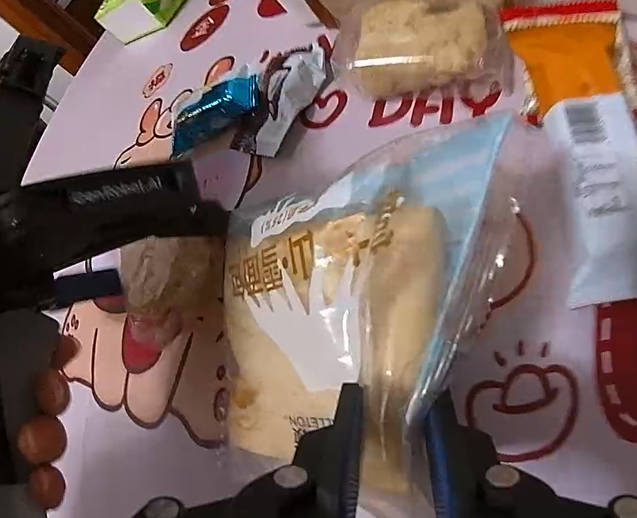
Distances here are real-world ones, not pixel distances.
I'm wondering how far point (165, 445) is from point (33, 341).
Around 4.3 inches.
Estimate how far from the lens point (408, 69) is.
Around 7.6 inches.
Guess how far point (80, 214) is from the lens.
Around 5.2 inches.
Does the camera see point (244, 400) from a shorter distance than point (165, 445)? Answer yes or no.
Yes.
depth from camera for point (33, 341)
Around 5.3 inches.
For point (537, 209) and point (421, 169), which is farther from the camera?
Point (537, 209).
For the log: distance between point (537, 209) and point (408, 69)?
Around 3.7 inches.
